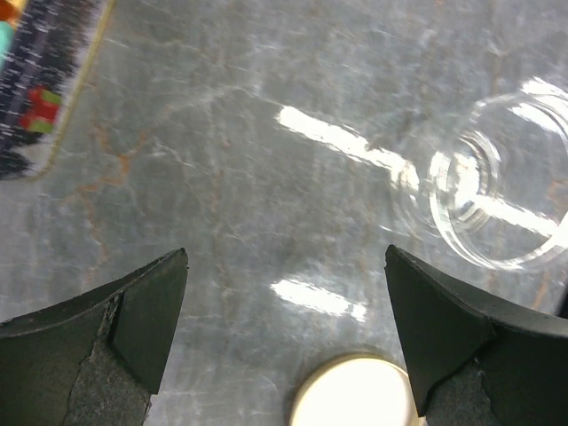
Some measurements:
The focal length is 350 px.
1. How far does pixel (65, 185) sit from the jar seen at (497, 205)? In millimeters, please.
255 mm.
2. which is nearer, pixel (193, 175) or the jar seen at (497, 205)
Pixel (193, 175).
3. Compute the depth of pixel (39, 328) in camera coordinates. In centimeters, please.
6.9 cm.
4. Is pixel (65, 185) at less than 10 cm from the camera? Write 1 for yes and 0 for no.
0
